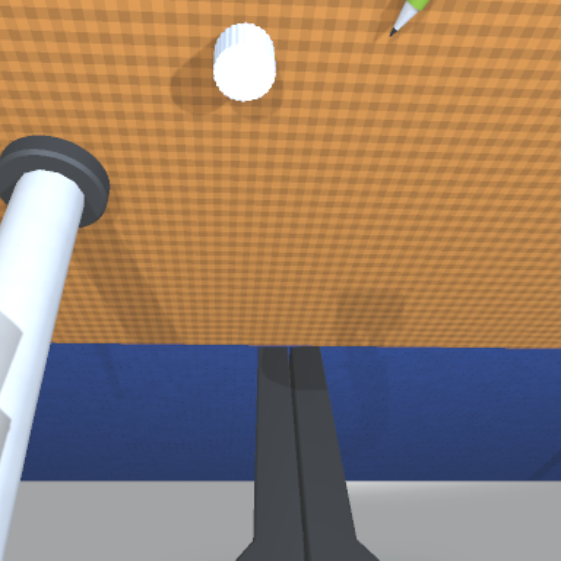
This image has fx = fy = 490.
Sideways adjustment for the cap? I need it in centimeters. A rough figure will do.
Left by 1 cm
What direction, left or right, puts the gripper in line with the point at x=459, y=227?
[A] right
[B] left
[A] right
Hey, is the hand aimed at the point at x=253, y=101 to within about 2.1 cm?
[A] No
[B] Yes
[A] No
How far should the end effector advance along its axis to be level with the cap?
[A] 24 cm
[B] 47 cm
[A] 24 cm
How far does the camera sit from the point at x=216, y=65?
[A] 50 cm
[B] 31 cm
[B] 31 cm
